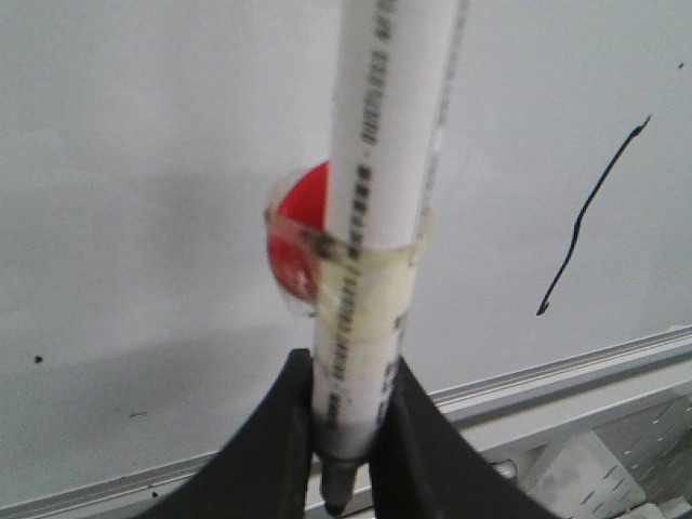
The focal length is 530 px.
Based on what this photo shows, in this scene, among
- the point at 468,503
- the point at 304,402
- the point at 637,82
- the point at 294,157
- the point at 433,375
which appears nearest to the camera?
the point at 468,503

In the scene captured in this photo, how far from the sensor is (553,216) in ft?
0.581

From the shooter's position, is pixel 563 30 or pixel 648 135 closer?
pixel 563 30

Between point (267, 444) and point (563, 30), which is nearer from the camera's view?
point (267, 444)

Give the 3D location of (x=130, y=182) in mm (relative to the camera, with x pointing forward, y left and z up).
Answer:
(111, 45, 12)

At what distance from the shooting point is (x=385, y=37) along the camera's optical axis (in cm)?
6.1

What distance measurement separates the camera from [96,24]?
0.091 meters

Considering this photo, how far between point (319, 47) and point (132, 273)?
0.066 m

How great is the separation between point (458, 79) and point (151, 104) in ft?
0.230

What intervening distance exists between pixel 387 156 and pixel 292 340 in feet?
0.348

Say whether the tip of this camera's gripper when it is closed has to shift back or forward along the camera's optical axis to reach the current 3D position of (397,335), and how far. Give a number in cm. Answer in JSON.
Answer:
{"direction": "back", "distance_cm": 3.0}

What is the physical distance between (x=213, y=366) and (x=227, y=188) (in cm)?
6.0

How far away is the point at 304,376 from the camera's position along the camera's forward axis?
97mm

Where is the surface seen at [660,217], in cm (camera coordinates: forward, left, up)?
(20.5, -11.9, 0.8)

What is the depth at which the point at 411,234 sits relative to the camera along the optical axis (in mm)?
75

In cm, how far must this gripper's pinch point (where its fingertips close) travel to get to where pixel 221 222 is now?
4.8

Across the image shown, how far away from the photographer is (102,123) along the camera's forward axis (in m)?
0.102

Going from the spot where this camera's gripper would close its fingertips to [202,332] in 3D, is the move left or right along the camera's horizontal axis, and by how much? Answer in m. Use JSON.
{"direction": "left", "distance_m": 0.039}

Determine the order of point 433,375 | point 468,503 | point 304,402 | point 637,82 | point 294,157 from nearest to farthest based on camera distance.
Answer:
1. point 468,503
2. point 304,402
3. point 294,157
4. point 637,82
5. point 433,375

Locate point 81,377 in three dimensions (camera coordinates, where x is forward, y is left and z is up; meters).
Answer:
(0.138, 0.068, -0.036)

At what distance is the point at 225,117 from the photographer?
0.362 feet

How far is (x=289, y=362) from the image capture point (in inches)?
4.16

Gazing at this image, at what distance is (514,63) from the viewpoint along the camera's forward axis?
13.2 centimetres

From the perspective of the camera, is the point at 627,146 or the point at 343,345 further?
the point at 627,146

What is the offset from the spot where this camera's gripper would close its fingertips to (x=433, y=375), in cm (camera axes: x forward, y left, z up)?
(9.4, -3.4, -2.1)

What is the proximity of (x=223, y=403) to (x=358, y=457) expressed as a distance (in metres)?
0.082

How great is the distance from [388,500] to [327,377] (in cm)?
2.2
